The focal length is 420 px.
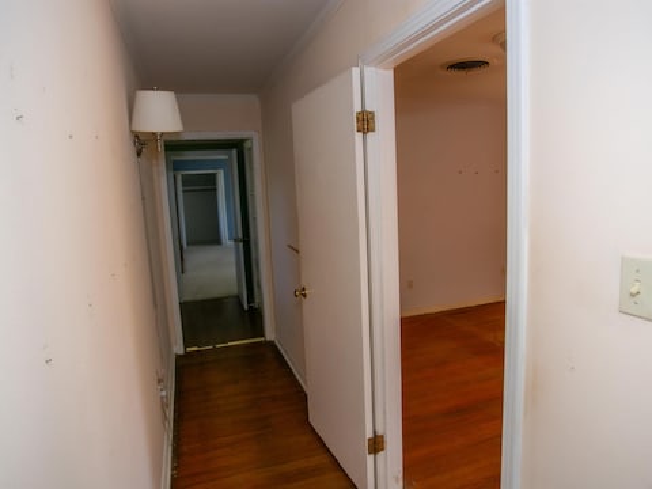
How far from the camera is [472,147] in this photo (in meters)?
4.69

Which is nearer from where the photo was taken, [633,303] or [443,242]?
[633,303]

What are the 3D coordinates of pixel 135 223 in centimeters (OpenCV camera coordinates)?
(-94, -10, 204)

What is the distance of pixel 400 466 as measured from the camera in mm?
1919

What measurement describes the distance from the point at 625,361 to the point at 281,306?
3171 mm

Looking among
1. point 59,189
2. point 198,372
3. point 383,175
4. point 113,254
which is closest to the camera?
point 59,189

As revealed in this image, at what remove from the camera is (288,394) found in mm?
3068

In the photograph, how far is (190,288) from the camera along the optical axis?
6738mm

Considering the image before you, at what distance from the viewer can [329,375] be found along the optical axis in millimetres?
2264

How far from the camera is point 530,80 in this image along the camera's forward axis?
36.1 inches

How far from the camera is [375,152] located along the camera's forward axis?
1.71m

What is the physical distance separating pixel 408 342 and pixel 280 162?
204cm

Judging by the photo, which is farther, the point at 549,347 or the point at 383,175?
the point at 383,175

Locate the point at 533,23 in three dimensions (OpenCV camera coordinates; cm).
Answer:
(45, -47, 89)

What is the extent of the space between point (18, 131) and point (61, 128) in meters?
0.24

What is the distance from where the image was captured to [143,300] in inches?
80.3

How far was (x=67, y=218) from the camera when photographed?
35.2 inches

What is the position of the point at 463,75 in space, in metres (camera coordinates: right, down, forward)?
(1.16, -1.42, 3.50)

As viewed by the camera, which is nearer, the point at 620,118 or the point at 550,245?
the point at 620,118

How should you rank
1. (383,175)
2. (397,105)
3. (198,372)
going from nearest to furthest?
(383,175) < (198,372) < (397,105)

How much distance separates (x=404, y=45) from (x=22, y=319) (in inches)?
52.1

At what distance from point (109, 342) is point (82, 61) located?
78 cm

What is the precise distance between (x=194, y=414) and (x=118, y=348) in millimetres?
1772
